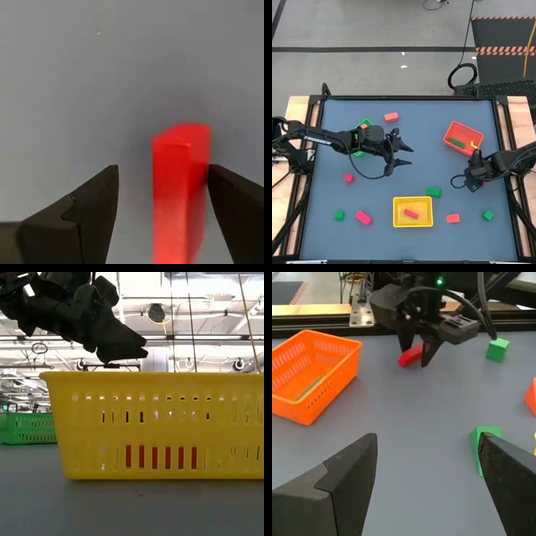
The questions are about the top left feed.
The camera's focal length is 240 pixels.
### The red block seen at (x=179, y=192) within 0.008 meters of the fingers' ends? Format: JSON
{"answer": false}

